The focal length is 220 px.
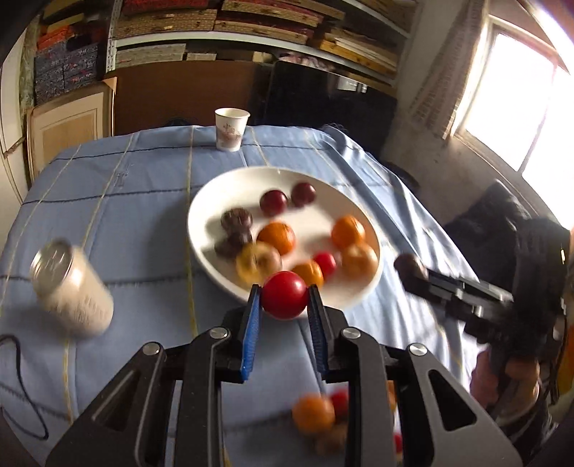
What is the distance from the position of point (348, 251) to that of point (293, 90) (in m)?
1.17

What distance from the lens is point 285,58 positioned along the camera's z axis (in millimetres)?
1050

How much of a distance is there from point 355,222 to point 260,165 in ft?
0.80

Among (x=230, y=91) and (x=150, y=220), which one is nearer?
(x=150, y=220)

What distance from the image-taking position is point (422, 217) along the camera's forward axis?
17.47 inches

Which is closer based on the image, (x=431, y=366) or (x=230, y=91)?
(x=431, y=366)

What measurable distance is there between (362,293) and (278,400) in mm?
143

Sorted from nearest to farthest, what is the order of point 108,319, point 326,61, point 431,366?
point 431,366 < point 108,319 < point 326,61

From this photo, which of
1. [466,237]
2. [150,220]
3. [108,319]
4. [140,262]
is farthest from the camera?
[466,237]

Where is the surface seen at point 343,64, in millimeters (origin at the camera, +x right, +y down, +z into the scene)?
(383, -1129, 1134)

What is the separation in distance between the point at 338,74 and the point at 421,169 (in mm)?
899

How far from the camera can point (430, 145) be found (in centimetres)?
126.5

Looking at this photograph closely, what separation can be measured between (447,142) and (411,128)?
1.032 feet

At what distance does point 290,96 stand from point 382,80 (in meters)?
0.82

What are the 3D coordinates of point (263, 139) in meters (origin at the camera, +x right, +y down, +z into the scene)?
(-0.059, -0.242, 0.533)

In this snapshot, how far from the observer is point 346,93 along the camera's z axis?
3.903 ft

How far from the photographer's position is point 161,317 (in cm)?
19.0

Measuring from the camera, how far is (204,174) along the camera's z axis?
1.239ft

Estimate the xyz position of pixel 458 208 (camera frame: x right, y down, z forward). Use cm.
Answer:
(114.4, -16.9, 115.6)

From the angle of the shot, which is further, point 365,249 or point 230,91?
point 230,91

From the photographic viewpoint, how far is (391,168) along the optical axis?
150.0cm

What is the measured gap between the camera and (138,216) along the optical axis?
0.890 feet

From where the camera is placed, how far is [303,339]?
0.21 metres
